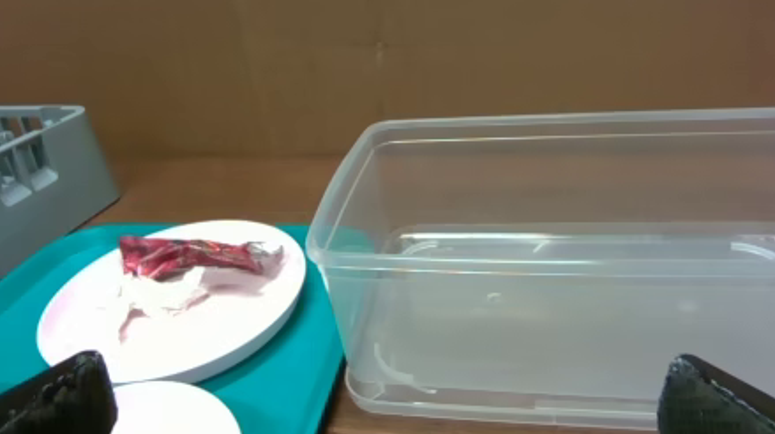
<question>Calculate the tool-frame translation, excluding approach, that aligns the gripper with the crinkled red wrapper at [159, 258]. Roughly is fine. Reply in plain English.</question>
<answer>Shift 18 centimeters left and 17 centimeters down.</answer>
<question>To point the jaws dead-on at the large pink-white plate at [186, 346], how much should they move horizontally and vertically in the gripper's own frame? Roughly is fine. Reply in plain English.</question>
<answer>Move 13 centimeters left and 19 centimeters down.</answer>
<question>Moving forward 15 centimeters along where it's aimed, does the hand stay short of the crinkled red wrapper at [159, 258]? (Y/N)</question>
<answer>Y.</answer>
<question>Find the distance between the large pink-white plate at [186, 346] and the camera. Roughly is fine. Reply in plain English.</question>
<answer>That's 38 centimeters.</answer>
